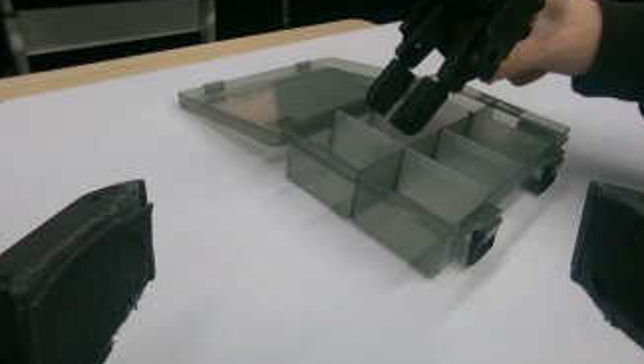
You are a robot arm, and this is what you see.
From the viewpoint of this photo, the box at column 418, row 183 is 28.7cm away.
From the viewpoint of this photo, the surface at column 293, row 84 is 44.0cm away.
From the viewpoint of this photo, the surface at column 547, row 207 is 32.5cm away.
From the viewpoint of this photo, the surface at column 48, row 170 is 28.8cm away.
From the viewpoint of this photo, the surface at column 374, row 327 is 22.1cm away.
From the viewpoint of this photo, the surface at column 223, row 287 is 22.9cm away.
